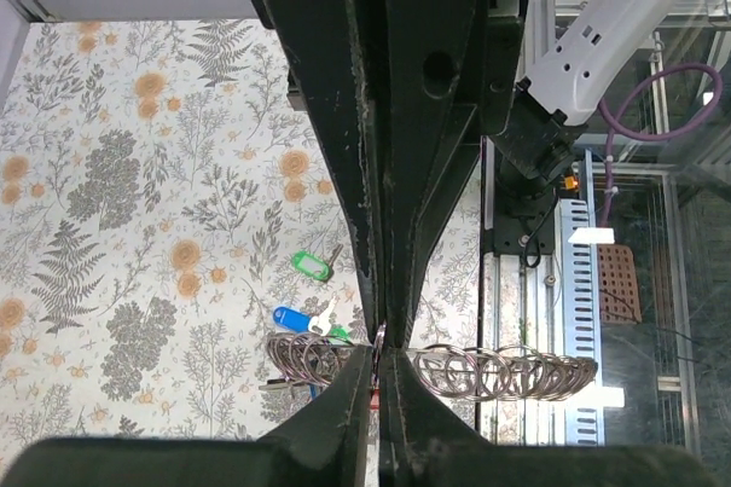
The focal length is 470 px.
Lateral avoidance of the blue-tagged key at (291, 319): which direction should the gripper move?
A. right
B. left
A
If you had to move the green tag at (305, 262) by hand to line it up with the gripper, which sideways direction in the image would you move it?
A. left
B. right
B
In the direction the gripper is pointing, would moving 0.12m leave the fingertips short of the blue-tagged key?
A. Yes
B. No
A
